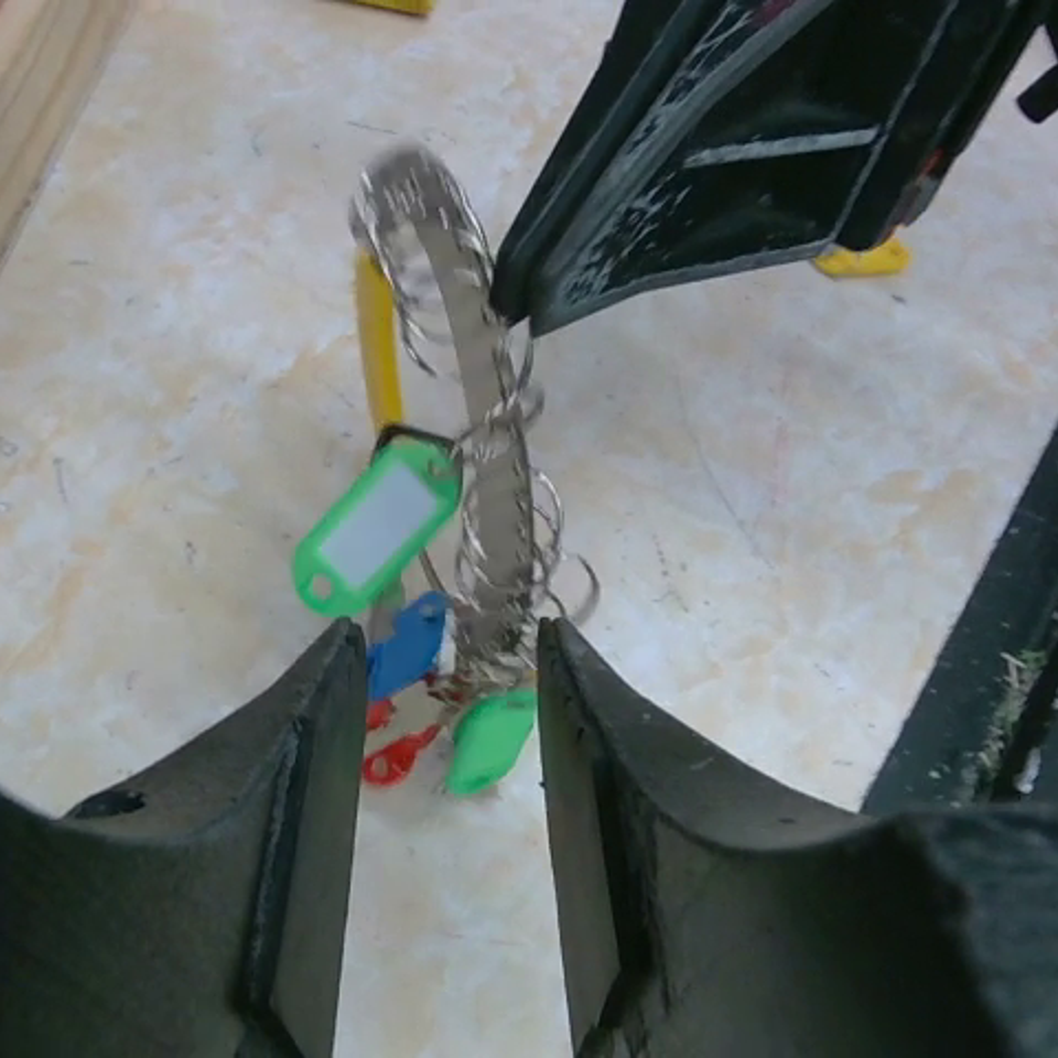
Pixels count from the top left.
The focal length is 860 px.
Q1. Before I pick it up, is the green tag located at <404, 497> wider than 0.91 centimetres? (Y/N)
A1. Y

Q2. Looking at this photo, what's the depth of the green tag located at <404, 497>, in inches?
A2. 7.4 inches

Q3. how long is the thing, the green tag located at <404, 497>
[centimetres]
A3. 4.8 centimetres

